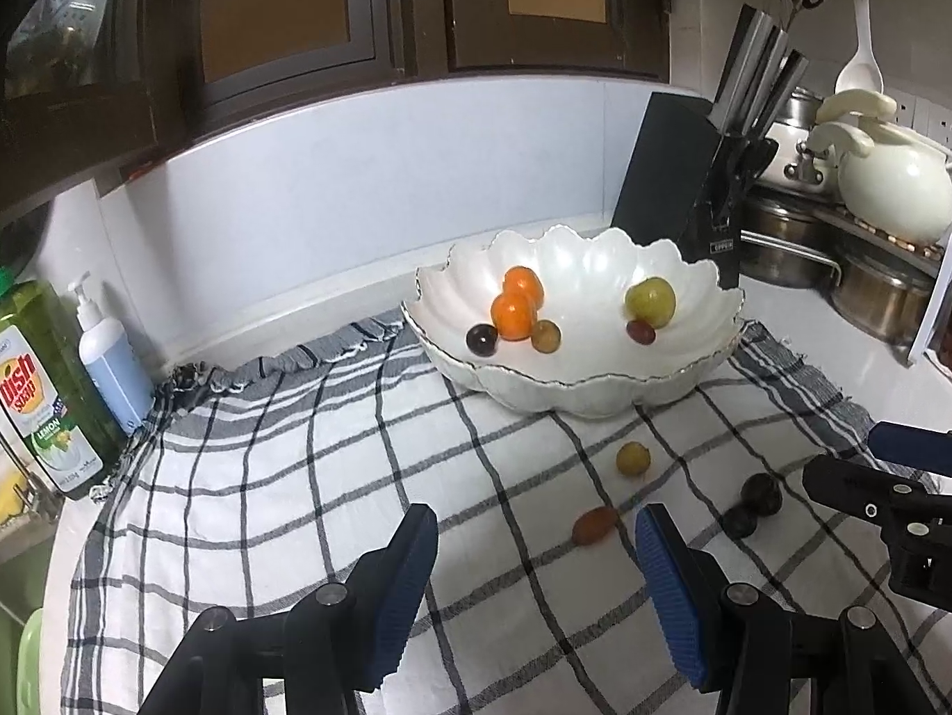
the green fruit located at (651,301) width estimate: 0.048 metres.
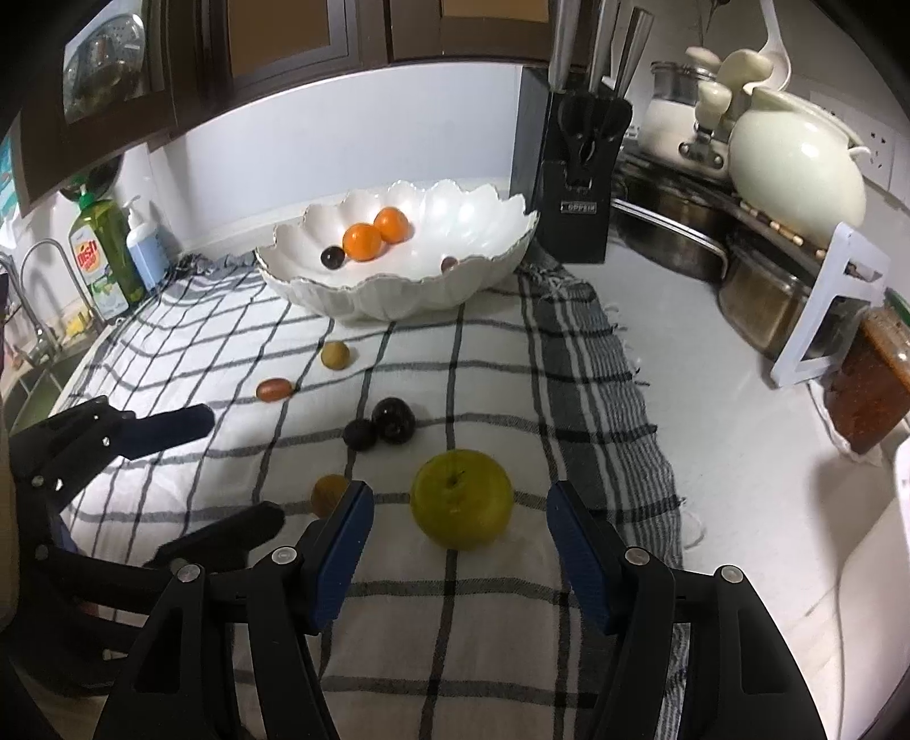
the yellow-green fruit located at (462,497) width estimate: 0.046 metres.
